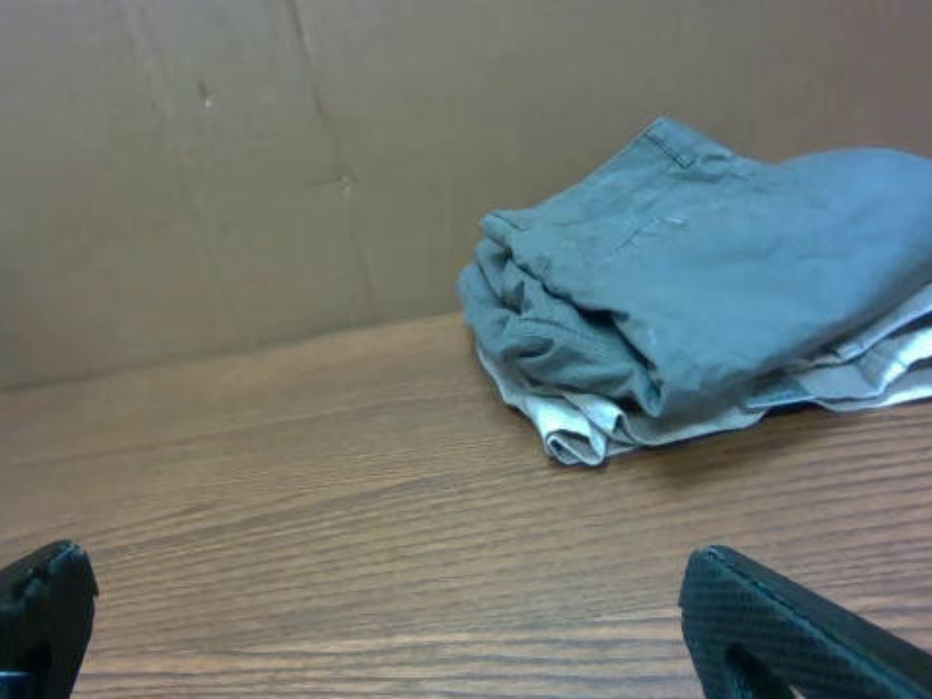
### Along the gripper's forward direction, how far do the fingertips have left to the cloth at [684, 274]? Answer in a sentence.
Along the tool axis, the cloth at [684, 274] sits beyond the tool tip by 304 millimetres.

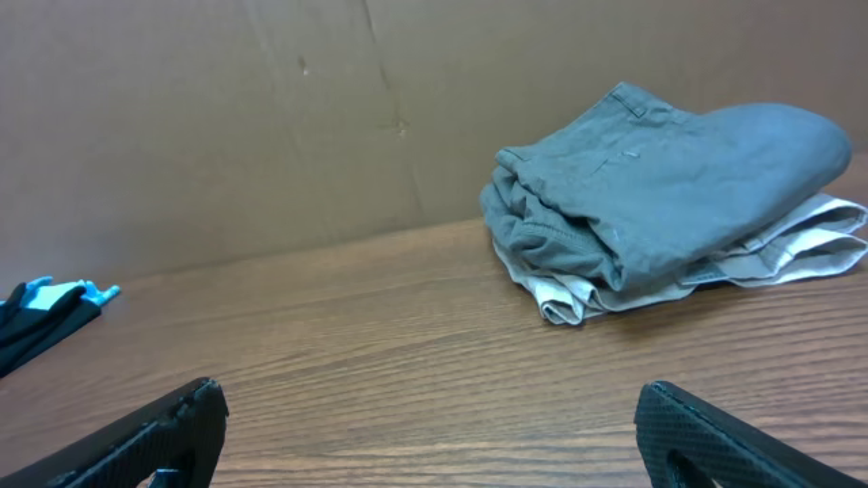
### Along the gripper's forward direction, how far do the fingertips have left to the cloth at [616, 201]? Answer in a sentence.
Along the tool axis, the cloth at [616, 201] sits beyond the tool tip by 284 millimetres.

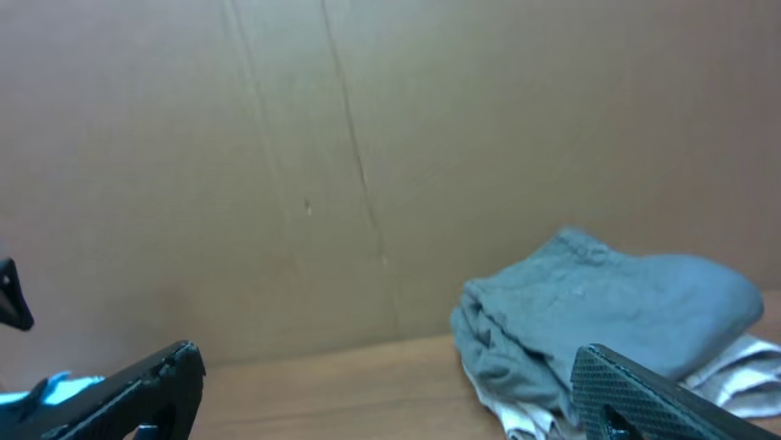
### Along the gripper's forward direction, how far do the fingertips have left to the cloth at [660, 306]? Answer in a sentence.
Along the tool axis, the cloth at [660, 306] sits beyond the tool tip by 264 millimetres.

